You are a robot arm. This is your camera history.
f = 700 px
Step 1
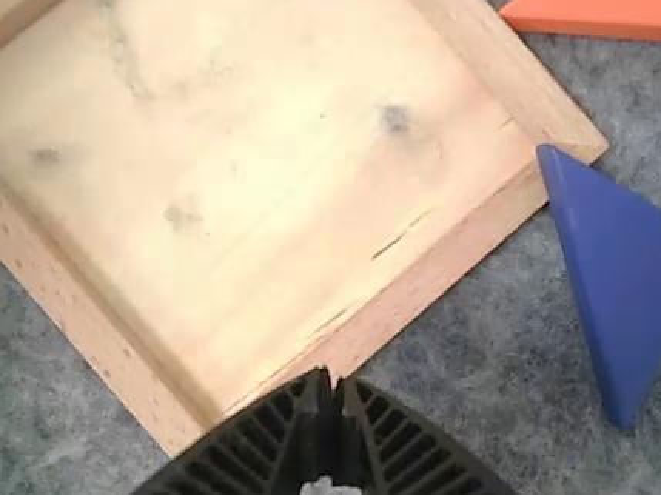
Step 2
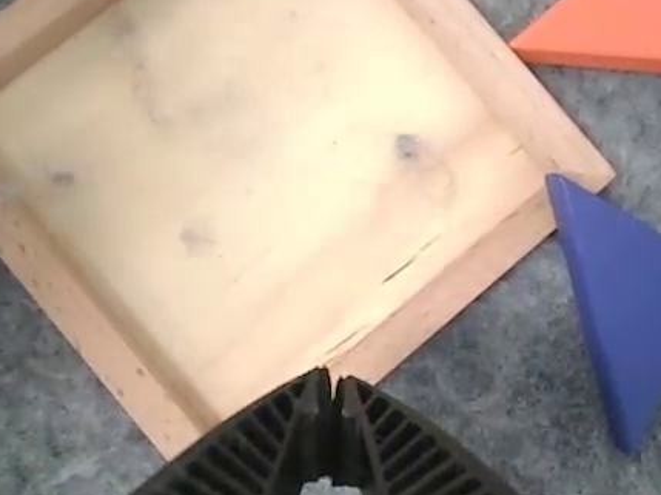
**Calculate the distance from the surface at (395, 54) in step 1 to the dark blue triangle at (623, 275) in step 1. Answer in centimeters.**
7.6 centimetres

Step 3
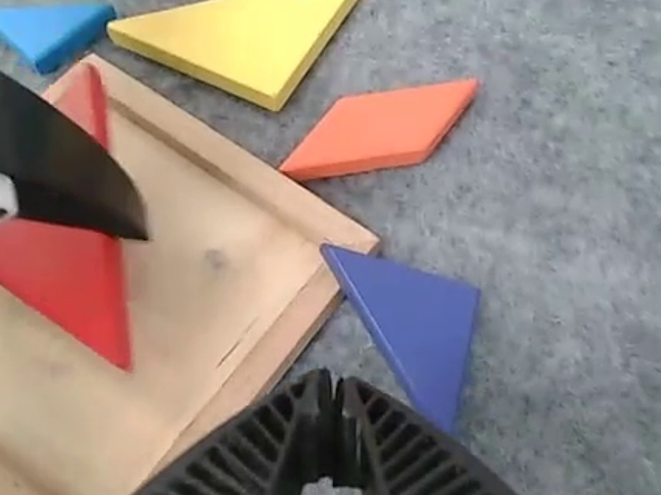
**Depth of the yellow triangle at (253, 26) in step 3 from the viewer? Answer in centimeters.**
25.5 centimetres

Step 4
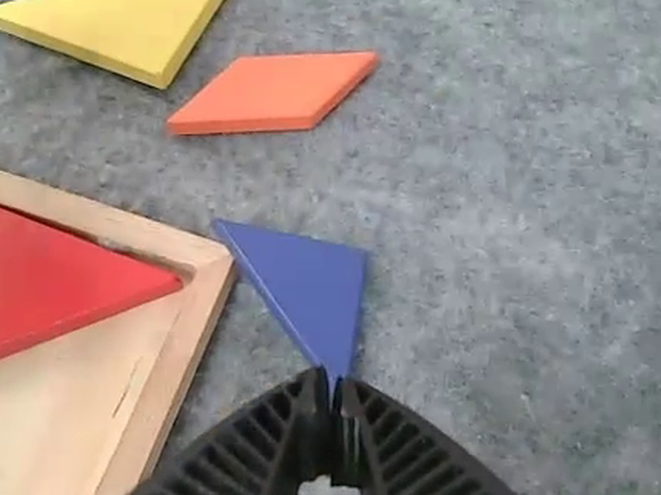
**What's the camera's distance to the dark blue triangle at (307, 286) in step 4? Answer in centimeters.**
21.4 centimetres

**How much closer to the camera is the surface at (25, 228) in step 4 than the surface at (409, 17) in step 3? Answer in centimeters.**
4.0 centimetres

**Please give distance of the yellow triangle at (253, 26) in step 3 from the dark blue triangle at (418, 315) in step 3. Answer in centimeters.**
12.4 centimetres

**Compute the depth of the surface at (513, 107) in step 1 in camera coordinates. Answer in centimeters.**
17.0 centimetres

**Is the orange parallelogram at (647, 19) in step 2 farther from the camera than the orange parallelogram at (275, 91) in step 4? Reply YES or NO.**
NO

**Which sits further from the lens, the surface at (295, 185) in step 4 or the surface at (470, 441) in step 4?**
the surface at (295, 185) in step 4

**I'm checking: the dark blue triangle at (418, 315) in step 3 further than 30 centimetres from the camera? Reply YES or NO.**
NO

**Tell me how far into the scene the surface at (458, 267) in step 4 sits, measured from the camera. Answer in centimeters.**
22.6 centimetres

